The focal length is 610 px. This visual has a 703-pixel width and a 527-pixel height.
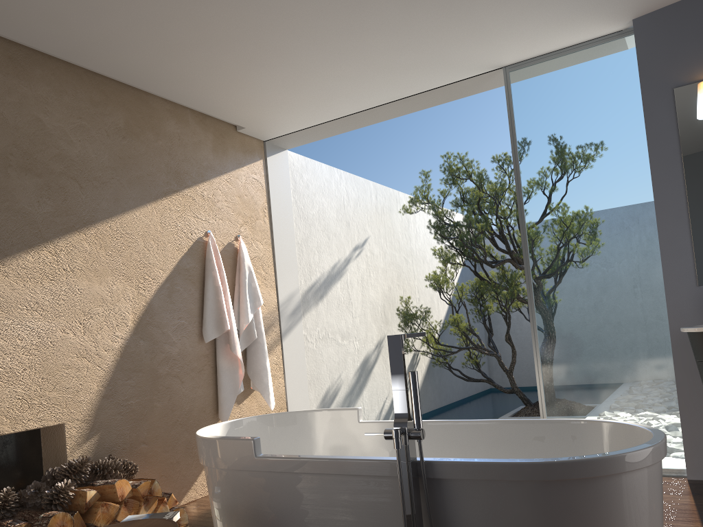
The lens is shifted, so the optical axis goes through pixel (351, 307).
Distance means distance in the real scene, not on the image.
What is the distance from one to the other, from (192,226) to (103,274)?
0.95 m

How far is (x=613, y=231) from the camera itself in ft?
13.7

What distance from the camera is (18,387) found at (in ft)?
11.3

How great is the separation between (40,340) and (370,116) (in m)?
3.23

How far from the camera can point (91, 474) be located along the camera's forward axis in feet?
11.9

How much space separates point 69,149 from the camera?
389cm

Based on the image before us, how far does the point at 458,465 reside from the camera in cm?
206

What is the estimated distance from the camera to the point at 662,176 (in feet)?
12.8

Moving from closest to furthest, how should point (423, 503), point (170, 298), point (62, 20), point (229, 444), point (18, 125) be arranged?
point (423, 503) → point (229, 444) → point (62, 20) → point (18, 125) → point (170, 298)

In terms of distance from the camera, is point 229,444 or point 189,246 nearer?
point 229,444

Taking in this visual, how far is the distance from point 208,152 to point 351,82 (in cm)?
133

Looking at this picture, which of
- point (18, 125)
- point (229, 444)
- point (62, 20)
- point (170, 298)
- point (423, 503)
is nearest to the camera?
point (423, 503)

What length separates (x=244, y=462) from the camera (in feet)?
8.35

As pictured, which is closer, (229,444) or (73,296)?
(229,444)

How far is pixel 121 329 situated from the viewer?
4084 mm

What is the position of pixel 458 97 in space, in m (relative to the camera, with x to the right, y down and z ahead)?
(0.89, -1.75, 5.04)

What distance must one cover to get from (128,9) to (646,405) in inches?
157

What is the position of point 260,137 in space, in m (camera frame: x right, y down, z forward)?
(-0.83, -1.56, 5.57)

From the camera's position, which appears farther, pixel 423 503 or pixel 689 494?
pixel 689 494

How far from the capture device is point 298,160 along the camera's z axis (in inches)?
242

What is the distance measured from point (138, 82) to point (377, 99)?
184 centimetres

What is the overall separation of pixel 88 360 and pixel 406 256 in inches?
197

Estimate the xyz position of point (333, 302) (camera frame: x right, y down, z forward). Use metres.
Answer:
(-0.19, -0.06, 6.45)
